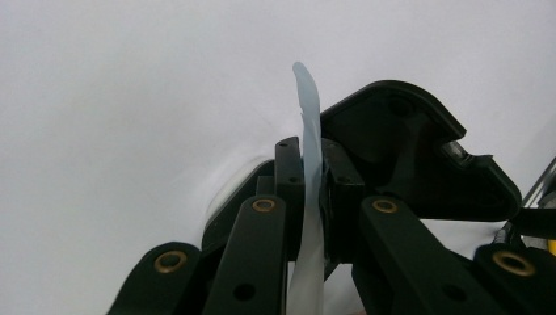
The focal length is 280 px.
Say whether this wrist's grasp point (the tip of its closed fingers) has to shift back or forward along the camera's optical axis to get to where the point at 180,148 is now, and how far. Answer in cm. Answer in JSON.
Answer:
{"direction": "forward", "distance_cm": 11.2}

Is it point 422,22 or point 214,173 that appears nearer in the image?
point 214,173

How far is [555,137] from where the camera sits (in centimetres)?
30.3

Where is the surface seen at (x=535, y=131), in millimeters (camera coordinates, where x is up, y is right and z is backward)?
(26, 274, -297)

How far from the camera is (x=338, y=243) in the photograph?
0.09 metres

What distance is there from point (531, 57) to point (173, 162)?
371 millimetres

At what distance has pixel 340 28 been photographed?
0.824 ft

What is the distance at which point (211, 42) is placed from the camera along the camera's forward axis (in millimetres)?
229

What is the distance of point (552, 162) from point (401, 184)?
0.30 meters

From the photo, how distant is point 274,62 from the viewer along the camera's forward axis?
9.44 inches

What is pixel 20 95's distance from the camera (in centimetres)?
20.2

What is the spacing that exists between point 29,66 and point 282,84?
187 millimetres

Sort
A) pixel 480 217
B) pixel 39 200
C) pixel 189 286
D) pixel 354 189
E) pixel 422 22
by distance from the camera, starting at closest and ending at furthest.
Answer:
pixel 189 286 < pixel 354 189 < pixel 480 217 < pixel 39 200 < pixel 422 22

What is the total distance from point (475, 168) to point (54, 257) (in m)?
0.27

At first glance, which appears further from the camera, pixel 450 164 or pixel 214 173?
pixel 214 173

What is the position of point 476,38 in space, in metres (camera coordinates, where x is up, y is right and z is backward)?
(0.118, 0.199, -0.280)

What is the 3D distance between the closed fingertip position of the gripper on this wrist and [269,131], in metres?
0.13

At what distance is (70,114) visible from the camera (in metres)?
0.21

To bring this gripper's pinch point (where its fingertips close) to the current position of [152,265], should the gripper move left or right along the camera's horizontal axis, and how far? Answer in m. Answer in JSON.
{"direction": "left", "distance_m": 0.036}

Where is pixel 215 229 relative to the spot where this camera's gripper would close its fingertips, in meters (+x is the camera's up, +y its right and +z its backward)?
(-0.030, -0.042, -0.032)

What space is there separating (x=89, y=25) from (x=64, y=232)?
0.16m

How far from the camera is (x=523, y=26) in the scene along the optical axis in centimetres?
29.2

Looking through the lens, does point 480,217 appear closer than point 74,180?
Yes

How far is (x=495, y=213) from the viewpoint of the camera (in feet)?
0.34

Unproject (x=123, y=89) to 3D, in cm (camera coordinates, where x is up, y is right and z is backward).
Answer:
(5.1, -11.7, -21.6)

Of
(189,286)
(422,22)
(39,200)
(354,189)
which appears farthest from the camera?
(422,22)

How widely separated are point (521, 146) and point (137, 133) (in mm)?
371
